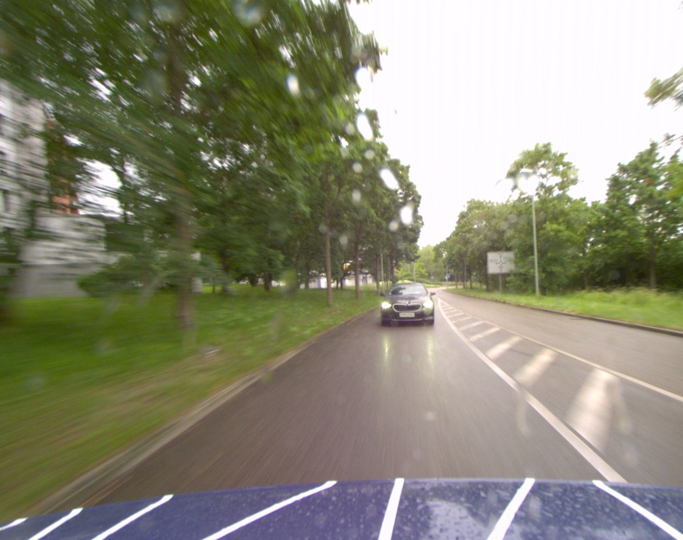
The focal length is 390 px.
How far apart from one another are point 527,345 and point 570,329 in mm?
3475

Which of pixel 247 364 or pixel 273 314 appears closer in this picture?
pixel 247 364

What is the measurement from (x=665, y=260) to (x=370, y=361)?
33.6 metres

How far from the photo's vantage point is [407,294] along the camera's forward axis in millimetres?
15422

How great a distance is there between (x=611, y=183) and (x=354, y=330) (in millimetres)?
27398

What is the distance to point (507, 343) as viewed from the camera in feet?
29.0

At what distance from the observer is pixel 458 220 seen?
48.8 m

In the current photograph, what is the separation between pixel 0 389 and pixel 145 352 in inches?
77.6

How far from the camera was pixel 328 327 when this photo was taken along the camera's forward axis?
12.4m

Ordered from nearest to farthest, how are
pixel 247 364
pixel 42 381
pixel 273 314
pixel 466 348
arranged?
pixel 42 381 < pixel 247 364 < pixel 466 348 < pixel 273 314

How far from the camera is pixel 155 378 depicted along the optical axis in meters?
5.85

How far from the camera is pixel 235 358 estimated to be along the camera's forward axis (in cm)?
749

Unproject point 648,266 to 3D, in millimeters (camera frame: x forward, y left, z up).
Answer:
(29229, -26279, 321)

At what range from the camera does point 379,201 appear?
2004 centimetres

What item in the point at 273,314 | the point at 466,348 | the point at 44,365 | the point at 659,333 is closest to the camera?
the point at 44,365

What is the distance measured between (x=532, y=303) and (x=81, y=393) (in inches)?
794

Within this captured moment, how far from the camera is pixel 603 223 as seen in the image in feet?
90.7

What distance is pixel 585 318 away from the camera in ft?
43.7

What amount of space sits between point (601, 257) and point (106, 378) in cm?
3306

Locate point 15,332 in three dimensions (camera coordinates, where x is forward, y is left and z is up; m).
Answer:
(8.10, 5.86, -1.17)

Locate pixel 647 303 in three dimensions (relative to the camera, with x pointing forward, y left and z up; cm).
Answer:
(1539, -1382, -150)

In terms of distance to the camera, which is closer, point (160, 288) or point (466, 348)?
point (160, 288)
